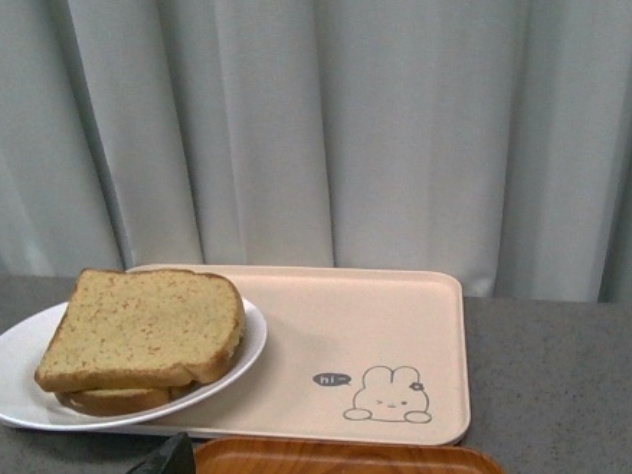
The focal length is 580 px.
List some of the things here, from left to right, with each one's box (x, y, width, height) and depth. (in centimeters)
bread sandwich: [35, 268, 210, 148]; 43.3 cm
pink bunny tray: [121, 265, 348, 180]; 52.2 cm

